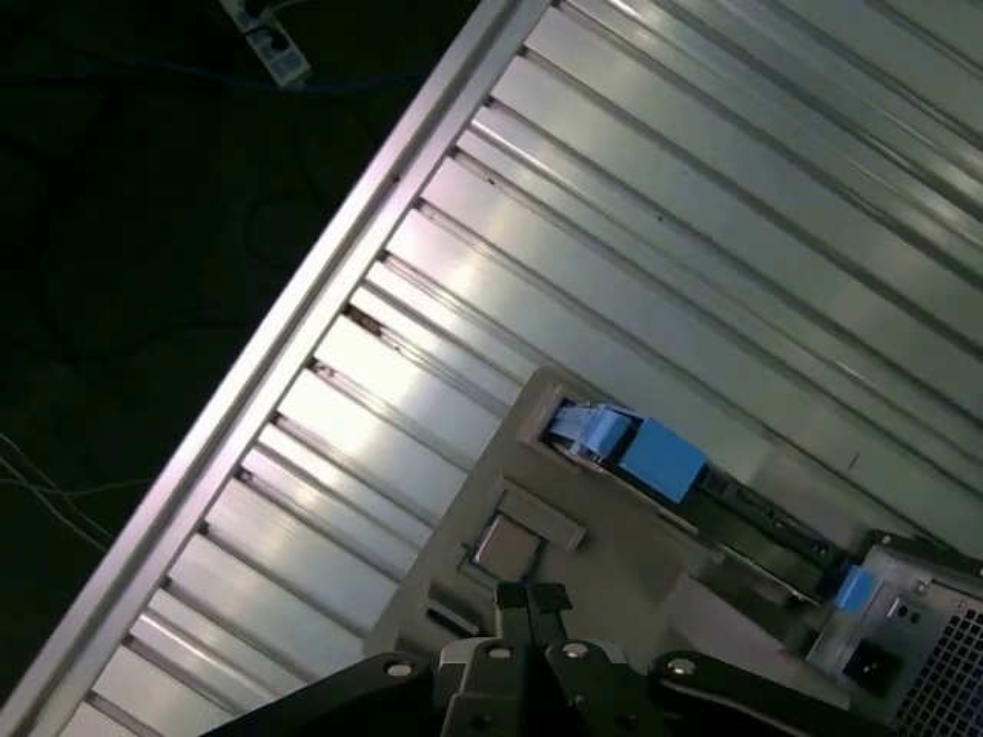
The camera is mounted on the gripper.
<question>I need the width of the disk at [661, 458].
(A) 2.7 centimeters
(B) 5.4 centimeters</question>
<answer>(A) 2.7 centimeters</answer>
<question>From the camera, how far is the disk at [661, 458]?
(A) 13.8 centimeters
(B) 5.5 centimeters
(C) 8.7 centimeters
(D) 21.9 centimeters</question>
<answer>(D) 21.9 centimeters</answer>
